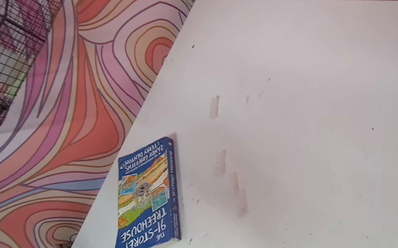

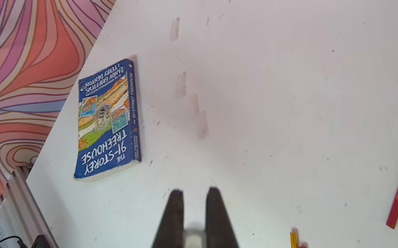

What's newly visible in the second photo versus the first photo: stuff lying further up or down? down
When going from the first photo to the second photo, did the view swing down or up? down
